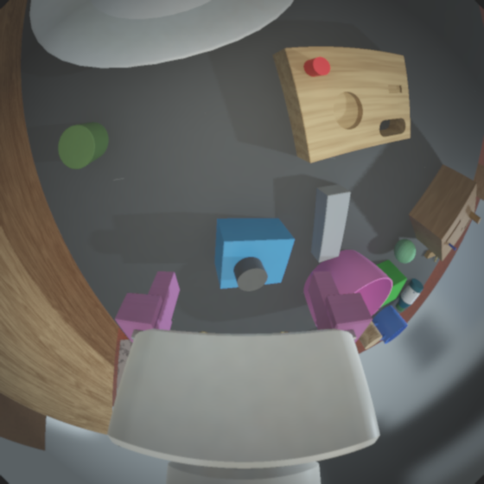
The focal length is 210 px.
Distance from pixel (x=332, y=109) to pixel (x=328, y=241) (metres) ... 0.140 metres
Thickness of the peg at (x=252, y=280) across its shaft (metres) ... 0.027 metres
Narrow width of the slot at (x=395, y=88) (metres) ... 0.009 metres
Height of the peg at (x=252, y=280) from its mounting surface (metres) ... 0.016 metres
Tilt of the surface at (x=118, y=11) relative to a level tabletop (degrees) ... 0 deg
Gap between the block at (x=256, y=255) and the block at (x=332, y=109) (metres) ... 0.066 metres
